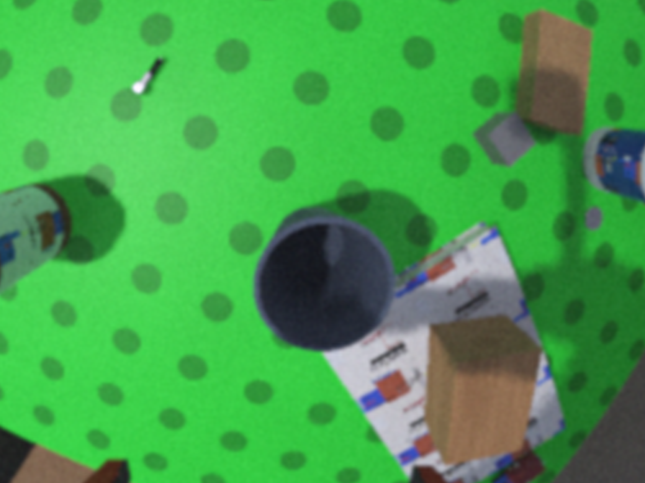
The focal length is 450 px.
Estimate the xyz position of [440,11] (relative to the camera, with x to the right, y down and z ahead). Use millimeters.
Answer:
(82, -154, 269)

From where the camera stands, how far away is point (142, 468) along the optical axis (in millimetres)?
333

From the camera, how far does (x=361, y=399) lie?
311mm

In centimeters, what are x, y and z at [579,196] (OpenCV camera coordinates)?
(20.0, -3.8, 31.1)

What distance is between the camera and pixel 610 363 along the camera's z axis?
1.165 ft

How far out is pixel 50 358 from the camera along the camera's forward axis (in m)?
0.299

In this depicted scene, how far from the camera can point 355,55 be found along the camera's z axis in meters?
0.272

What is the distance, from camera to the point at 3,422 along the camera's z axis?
310 mm

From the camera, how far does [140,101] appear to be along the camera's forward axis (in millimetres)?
264

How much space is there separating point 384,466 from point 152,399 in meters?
0.205

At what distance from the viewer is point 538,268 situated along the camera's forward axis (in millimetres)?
321
